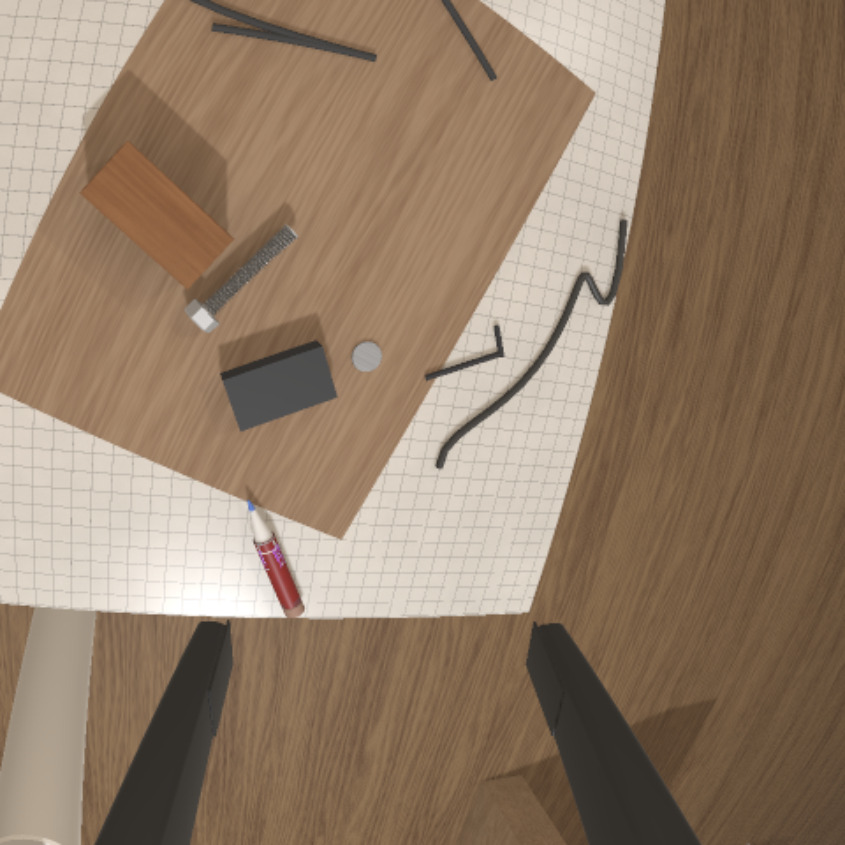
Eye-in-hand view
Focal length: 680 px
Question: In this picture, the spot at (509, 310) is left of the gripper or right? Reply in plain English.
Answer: To grasp the spot at (509, 310), the jaws have to slide right.

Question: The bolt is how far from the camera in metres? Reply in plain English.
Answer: Along the camera's viewing axis, the bolt is 0.392 m out.

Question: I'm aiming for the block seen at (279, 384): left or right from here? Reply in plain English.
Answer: For alignment with the block seen at (279, 384), the direction of travel is left.

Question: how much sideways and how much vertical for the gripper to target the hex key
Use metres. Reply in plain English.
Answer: The end effector points straight at the hex key after shifting 0.077 m to the right and 0.001 m up.

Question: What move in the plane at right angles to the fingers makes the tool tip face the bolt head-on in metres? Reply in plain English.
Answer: To face the bolt head-on, the hand should translate 0.073 m to the left and 0.061 m up.

